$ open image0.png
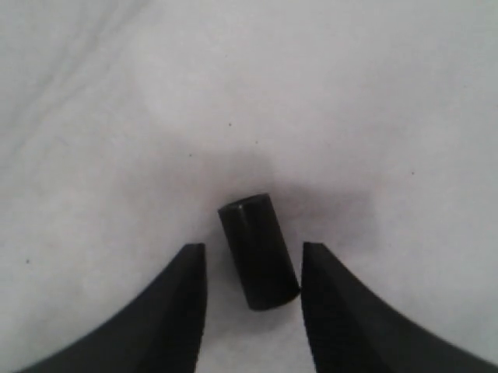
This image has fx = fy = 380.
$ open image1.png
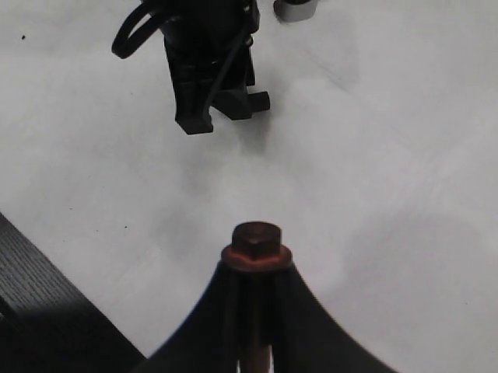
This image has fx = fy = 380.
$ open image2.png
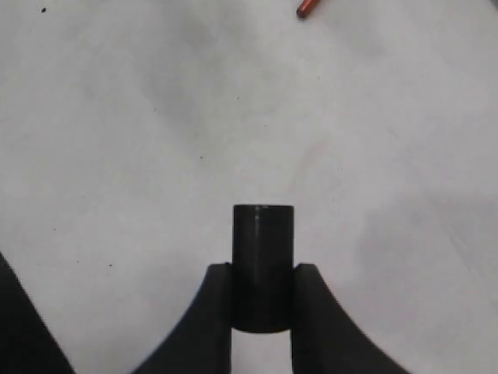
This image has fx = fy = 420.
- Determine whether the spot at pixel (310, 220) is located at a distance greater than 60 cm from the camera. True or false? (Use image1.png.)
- false
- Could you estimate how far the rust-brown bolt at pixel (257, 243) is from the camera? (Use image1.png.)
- 9.9 cm
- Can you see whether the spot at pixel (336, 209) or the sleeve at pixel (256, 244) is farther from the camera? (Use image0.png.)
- the spot at pixel (336, 209)
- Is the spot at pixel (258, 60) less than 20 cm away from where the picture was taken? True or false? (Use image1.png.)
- false
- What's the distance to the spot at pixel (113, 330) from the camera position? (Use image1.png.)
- 31.5 cm
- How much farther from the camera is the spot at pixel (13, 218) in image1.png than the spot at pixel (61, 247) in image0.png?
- 20.6 cm
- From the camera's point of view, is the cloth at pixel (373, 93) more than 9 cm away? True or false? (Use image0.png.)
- true
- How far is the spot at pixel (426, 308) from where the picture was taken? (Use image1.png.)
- 35.3 cm
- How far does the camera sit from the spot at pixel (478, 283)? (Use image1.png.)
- 36.5 cm
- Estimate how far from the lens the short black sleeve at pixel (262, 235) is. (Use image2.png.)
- 11.3 cm
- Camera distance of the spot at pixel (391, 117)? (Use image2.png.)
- 33.6 cm
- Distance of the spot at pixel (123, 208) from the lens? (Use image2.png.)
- 32.0 cm
